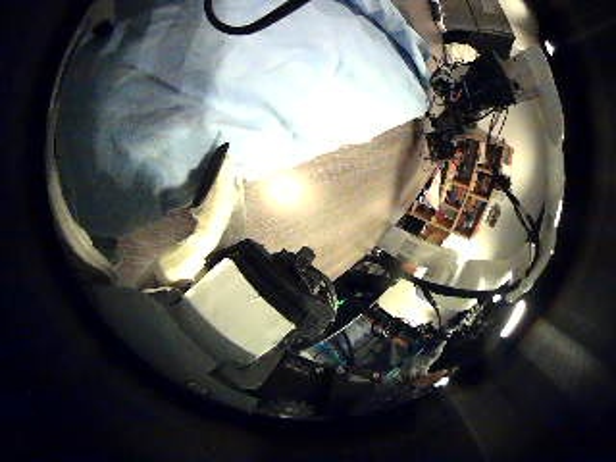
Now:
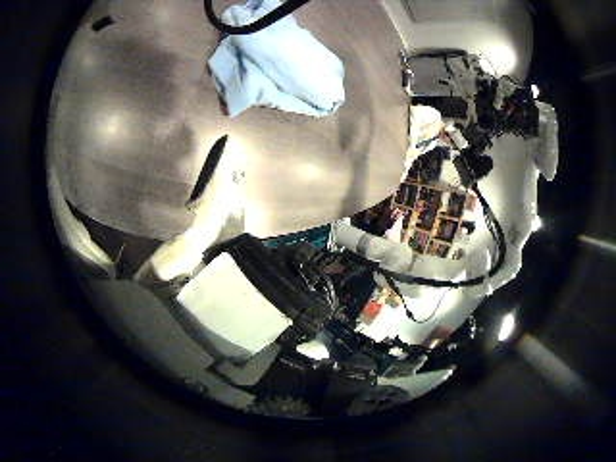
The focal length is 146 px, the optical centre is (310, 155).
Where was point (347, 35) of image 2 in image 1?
out of view
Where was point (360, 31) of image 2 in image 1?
out of view
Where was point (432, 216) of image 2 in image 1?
[470, 168]
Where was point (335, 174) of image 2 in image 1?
[370, 208]
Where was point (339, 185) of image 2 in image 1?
[377, 215]
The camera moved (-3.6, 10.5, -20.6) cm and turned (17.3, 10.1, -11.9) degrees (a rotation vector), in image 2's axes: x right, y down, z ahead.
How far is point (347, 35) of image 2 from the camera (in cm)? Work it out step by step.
Same point in image 1: out of view, so can't triangulate
Depth by eye ≈ 36.5 cm
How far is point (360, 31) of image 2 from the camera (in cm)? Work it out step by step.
Same point in image 1: out of view, so can't triangulate
Depth by eye ≈ 41.4 cm
